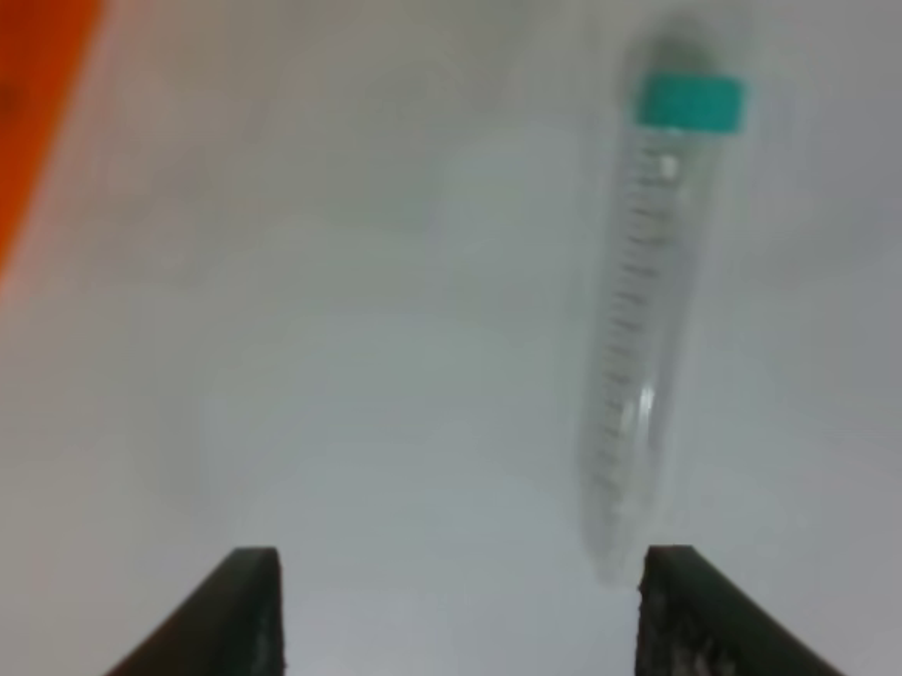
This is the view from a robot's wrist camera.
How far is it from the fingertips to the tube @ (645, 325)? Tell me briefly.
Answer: The distance from the fingertips to the tube @ (645, 325) is 12.1 cm.
